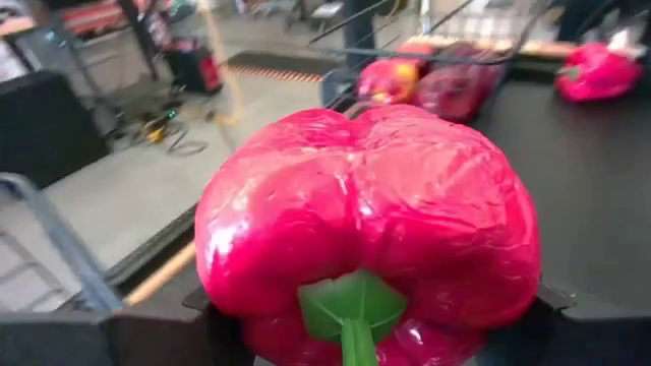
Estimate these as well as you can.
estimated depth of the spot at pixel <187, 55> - 2.88 m
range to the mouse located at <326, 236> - not visible
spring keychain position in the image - no spring keychain in this image
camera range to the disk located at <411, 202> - disk not visible
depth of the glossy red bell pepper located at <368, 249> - 0.06 m
